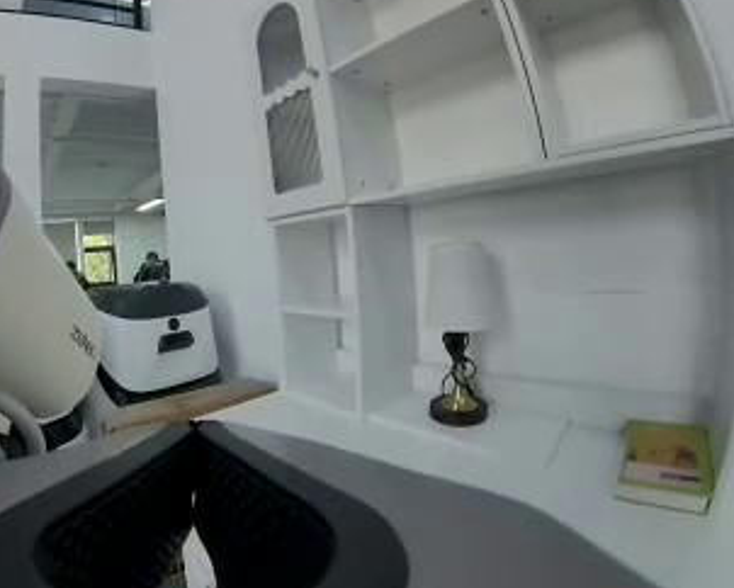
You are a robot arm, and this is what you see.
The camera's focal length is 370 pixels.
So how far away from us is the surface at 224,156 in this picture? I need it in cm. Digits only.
149.9
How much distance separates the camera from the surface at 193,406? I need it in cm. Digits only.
109.4
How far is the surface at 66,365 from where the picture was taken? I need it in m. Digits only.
0.102
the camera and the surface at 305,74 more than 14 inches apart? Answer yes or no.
yes
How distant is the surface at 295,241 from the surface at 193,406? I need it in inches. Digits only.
24.9
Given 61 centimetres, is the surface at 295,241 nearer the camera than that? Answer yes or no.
no
